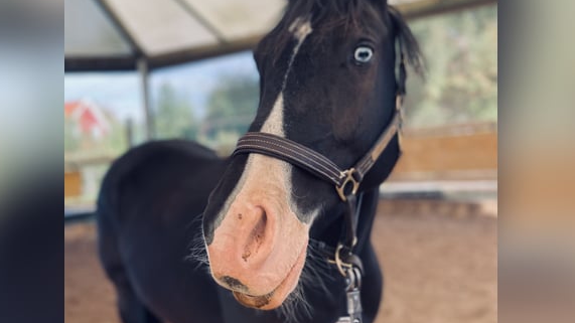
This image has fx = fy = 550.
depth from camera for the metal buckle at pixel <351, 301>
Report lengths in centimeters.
It's roughly 86.3 centimeters from the lens.
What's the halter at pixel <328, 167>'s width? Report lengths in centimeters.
My estimate is 16.5 centimeters.
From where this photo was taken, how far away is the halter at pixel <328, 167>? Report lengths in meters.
I'd estimate 0.768 meters.
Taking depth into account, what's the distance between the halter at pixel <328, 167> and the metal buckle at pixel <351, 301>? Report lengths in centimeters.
Roughly 24.3 centimeters.
